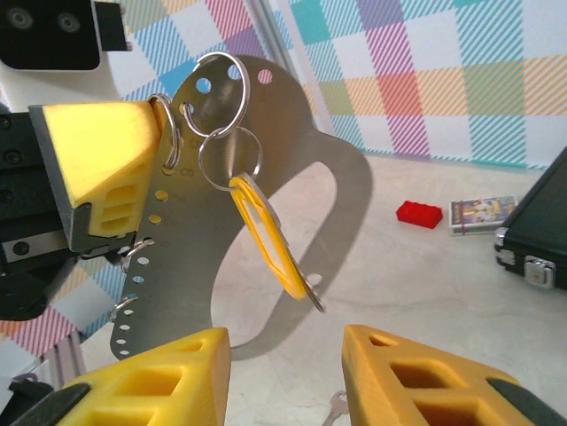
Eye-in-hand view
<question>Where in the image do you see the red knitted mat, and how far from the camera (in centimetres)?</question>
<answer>no red knitted mat visible</answer>
<question>how wide is the small red block, more than 8 cm?</question>
<answer>no</answer>
<question>Find the distance between the small card box and the camera. (in centimetres) A rough figure will do.</question>
<answer>50</answer>
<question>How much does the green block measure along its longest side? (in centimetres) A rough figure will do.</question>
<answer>not found</answer>
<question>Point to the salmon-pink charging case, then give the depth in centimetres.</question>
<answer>not in view</answer>
